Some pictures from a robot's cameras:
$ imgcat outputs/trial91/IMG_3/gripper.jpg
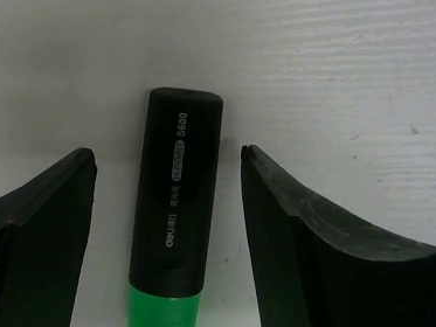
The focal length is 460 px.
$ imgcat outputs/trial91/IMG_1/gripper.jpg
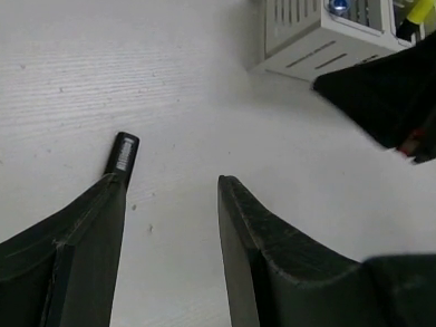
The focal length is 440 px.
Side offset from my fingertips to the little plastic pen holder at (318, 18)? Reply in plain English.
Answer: Relative to the jaws, the side-to-side position of the little plastic pen holder at (318, 18) is 5.4 inches to the right.
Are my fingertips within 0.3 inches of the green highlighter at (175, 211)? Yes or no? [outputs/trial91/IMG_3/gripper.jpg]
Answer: no
